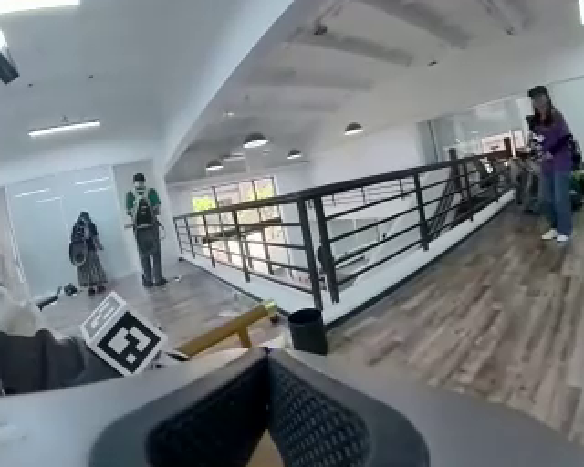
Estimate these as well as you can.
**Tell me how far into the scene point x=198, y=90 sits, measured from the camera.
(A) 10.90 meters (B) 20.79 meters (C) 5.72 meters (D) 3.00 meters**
D

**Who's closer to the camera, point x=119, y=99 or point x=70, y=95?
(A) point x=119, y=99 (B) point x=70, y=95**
B

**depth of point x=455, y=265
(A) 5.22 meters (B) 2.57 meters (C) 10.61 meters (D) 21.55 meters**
B

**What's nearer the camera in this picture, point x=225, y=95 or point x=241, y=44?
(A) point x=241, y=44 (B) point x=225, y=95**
A

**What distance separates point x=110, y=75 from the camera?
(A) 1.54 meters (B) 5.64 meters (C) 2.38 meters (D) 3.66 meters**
D

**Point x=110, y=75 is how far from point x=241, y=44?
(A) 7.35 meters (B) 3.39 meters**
B

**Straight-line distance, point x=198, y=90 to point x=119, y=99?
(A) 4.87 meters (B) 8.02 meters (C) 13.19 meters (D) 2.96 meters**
D

